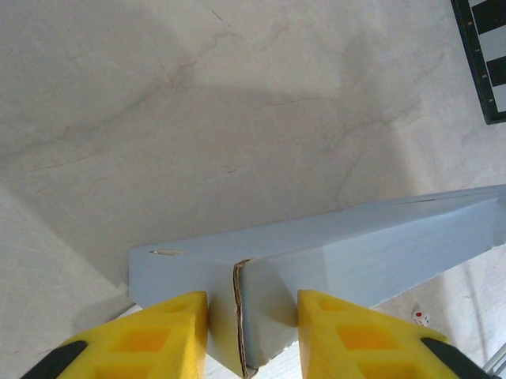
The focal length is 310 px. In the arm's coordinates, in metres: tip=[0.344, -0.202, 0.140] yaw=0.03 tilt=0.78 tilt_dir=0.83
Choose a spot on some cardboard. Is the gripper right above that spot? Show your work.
Cardboard: pixel (362, 254)
Spot straight below the gripper: (251, 307)
Offset right in the picture ≈ 0.051 m
Offset up in the picture ≈ 0.011 m
Picture right, in the arm's axes = (cos(yaw), sin(yaw)) = (cos(0.03), sin(0.03)) = (1.000, 0.030)
Picture up, in the arm's axes = (-sin(yaw), cos(yaw)) = (-0.030, 1.000)
Move = offset right × picture right + offset up × picture up = 0.051 × (1.000, 0.030) + 0.011 × (-0.030, 1.000) = (0.051, 0.013) m
New position = tip + move = (0.344, -0.202) + (0.051, 0.013) = (0.395, -0.189) m
Distance to move = √(0.051² + 0.013²) = 0.053 m
Lined up (within 0.02 m)? 0.053 ≥ 0.02, so no
